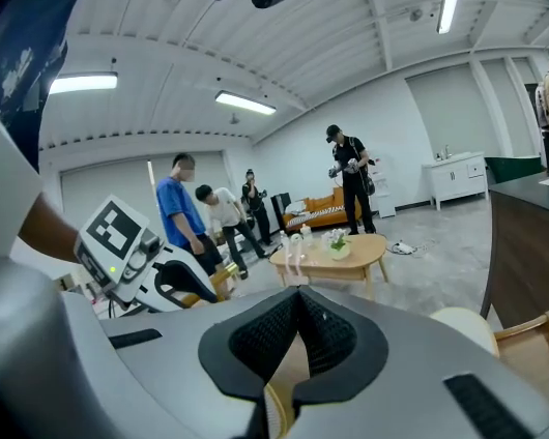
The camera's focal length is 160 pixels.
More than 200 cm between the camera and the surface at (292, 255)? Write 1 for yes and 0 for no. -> 0
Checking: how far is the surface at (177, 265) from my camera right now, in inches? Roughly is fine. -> 8 in
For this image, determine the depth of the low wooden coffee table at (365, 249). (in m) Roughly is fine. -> 0.92 m
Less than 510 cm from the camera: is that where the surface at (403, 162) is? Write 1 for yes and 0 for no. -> 1
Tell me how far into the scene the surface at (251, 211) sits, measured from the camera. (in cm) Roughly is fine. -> 316 cm
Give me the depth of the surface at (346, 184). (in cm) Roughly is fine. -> 196 cm
